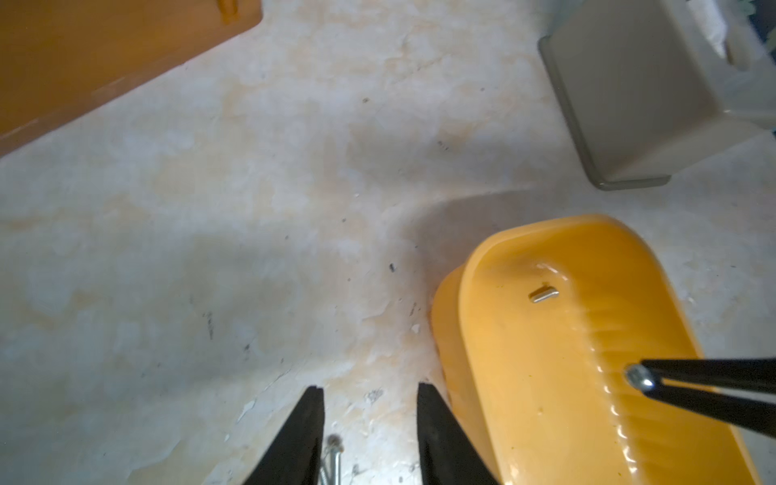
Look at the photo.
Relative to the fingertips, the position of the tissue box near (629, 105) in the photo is higher.
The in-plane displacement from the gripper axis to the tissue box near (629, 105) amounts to 9.2 in right and 3.1 in up.
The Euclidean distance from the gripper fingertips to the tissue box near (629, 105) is 13.0 in.
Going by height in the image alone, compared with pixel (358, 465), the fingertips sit higher.
